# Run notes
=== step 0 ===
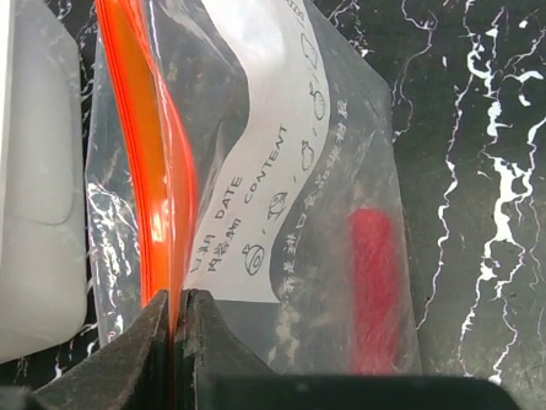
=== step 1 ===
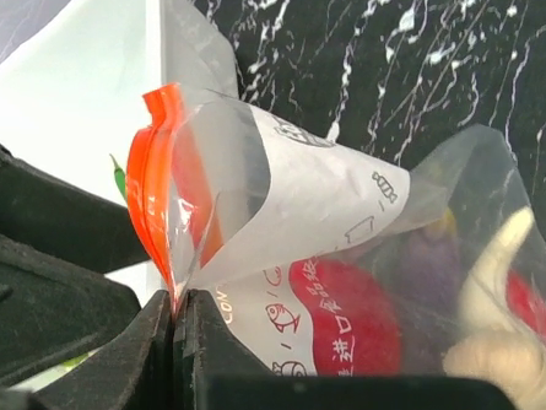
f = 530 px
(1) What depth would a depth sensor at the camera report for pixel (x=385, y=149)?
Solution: Approximately 42.8 centimeters.
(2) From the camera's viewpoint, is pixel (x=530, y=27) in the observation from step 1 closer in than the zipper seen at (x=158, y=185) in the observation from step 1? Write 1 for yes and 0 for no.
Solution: 0
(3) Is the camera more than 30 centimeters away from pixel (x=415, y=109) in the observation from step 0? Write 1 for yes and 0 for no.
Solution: 1
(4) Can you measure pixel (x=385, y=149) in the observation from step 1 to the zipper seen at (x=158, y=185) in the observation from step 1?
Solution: Approximately 31.6 centimeters.
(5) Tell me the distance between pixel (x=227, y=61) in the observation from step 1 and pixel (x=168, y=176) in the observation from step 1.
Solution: Approximately 42.8 centimeters.
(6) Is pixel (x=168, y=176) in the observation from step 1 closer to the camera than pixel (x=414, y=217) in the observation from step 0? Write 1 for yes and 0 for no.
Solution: 1
